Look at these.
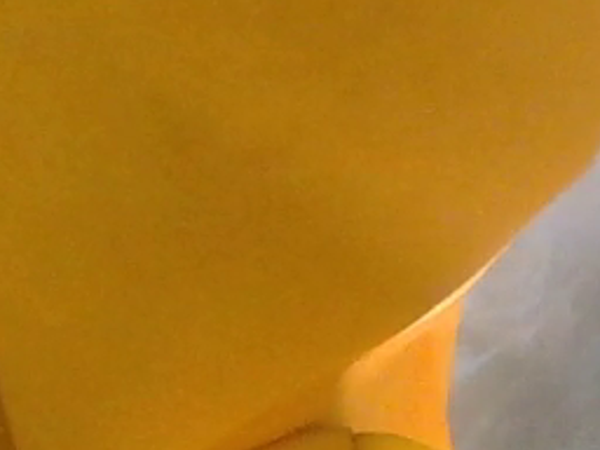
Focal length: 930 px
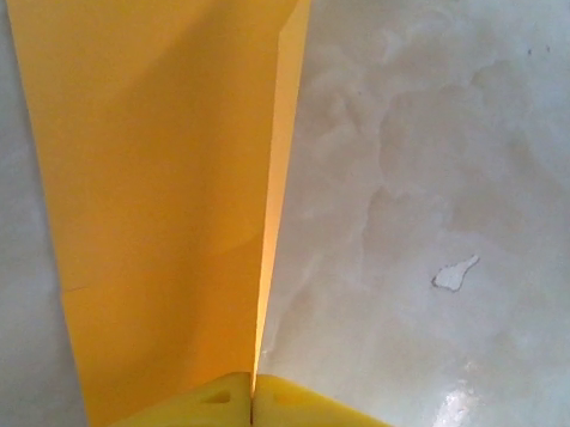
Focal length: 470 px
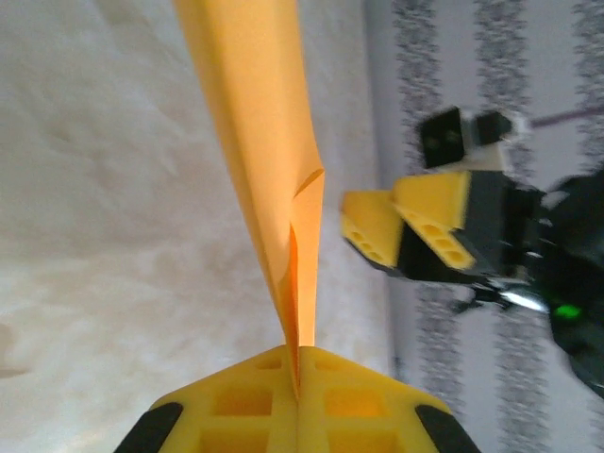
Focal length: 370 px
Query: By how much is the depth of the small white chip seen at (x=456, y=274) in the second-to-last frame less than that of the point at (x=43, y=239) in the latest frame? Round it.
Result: 0.04 m
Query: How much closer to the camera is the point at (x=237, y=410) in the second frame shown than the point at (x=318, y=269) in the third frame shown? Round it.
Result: 0.36 m
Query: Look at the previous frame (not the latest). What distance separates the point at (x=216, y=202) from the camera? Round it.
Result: about 0.12 m
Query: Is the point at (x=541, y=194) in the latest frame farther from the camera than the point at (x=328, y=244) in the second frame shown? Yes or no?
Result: yes
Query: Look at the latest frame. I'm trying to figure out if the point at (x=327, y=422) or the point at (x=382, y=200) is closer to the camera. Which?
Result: the point at (x=327, y=422)
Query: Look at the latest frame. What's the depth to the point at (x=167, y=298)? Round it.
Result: about 0.24 m
